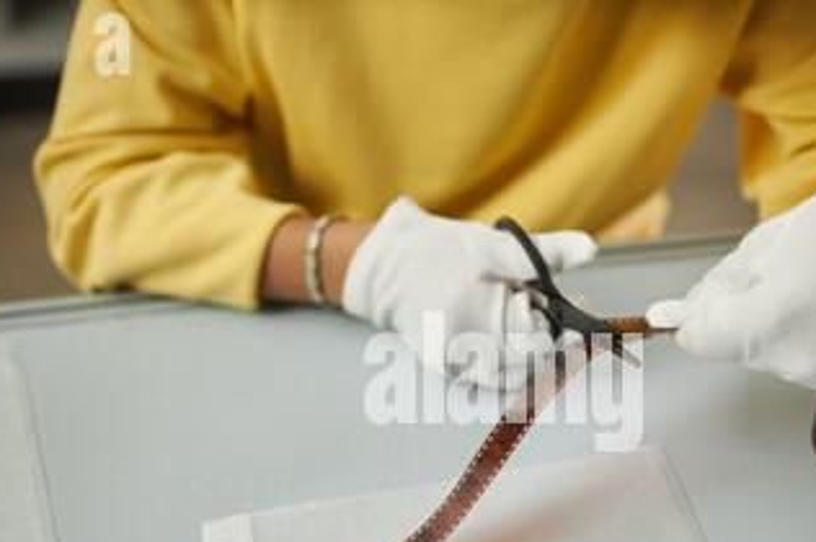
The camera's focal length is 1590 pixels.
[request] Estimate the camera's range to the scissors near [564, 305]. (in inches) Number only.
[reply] 34.9
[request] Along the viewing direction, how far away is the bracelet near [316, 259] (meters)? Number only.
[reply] 0.929
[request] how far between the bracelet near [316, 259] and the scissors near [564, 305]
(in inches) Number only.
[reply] 6.0
